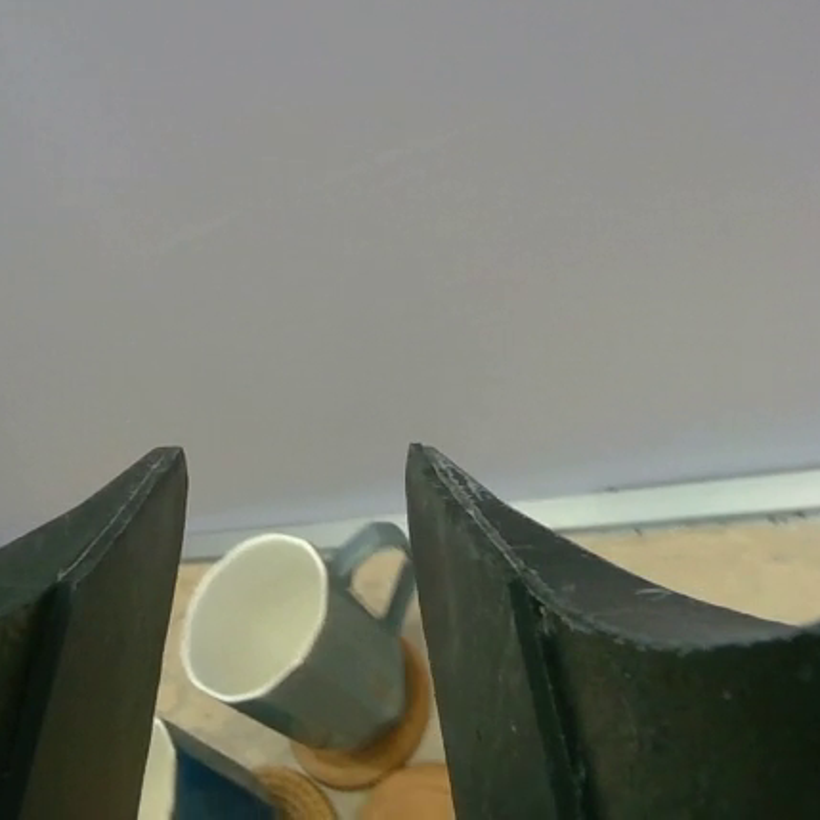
Prompt: Does the blue cup seen at (192, 782) lie within pixel columns width / 2 to width? Return JSON.
Response: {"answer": "no"}

Prompt: Sliding the camera sideways to get the blue cup seen at (192, 782) out of the shot quickest, which way should it move, left or right? Return JSON.
Response: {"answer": "right"}

